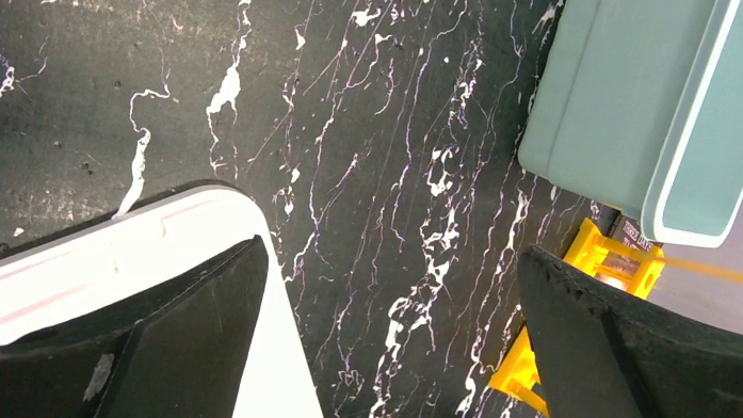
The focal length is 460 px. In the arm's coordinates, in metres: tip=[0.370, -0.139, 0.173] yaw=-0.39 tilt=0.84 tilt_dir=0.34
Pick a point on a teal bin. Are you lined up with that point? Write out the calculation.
Teal bin: at (691, 7)
Spot straight below the gripper: (216, 153)
Gap right in the image ≈ 0.298 m
Gap up in the image ≈ 0.080 m
Image right, in the arm's axes = (cos(yaw), sin(yaw)) = (cos(-0.39), sin(-0.39)) = (0.925, -0.380)
Image up, in the arm's axes = (-sin(yaw), cos(yaw)) = (0.380, 0.925)
Move = gap right × image right + gap up × image up = 0.298 × (0.925, -0.380) + 0.080 × (0.380, 0.925) = (0.306, -0.039) m
Goal = tip + move = (0.370, -0.139) + (0.306, -0.039) = (0.676, -0.178) m
Distance to move = √(0.306² + (-0.039)²) = 0.308 m
Lined up (within 0.02 m)? 0.308 ≥ 0.02, so no
